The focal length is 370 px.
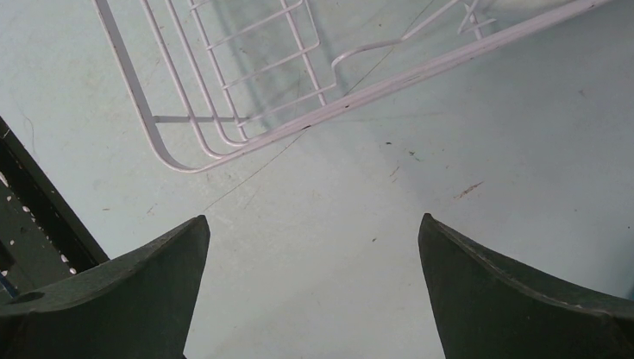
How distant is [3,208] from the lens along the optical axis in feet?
1.041

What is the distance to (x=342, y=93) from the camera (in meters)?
0.277

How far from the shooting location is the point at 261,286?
29.8cm

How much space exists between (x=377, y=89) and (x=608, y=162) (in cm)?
17.0

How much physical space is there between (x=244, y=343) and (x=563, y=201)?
268 mm

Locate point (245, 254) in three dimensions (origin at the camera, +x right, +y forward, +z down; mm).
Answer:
(-57, 297, 60)

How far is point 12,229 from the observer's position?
1.042 ft

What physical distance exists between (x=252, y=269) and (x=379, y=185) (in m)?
0.121

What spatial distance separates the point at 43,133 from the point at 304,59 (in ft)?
0.750

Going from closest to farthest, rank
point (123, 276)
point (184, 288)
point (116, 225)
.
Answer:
point (123, 276)
point (184, 288)
point (116, 225)

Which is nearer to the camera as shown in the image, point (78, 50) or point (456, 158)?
point (456, 158)

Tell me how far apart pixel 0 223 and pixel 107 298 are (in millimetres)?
336

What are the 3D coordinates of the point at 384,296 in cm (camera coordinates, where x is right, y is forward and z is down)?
(5.2, 28.6, 9.0)

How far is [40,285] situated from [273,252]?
210mm

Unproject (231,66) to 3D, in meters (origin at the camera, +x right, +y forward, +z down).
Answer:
(-0.065, 0.285, -0.087)

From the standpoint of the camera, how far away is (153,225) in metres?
0.304

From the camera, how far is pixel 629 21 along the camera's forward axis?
0.820ft

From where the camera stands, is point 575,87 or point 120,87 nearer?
point 575,87

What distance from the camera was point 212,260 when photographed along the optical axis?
0.301 m

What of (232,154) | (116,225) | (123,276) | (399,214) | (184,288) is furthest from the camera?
(116,225)

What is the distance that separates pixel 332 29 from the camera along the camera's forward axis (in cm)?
27.4

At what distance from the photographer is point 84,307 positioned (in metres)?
0.069

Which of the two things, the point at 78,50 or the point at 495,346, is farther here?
the point at 78,50
